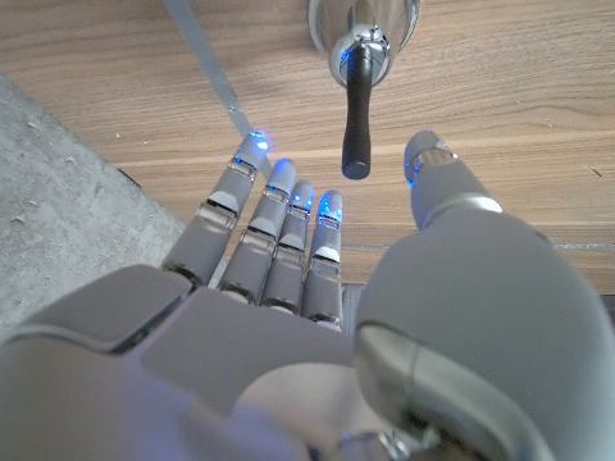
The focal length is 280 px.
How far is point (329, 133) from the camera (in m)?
0.30
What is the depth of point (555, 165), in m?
0.31
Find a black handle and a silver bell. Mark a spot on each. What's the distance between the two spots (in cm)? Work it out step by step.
Black handle: at (358, 113), depth ≈ 15.9 cm
Silver bell: at (363, 19), depth ≈ 17.2 cm
Gap across the image ≈ 5.8 cm
Depth gap = 17.2 - 15.9 = 1.3 cm
Straight-line distance = sqrt(gap across the image^2 + depth gap^2) = sqrt(5.8^2 + 1.3^2) = 5.9 cm
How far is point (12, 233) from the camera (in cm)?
29.8
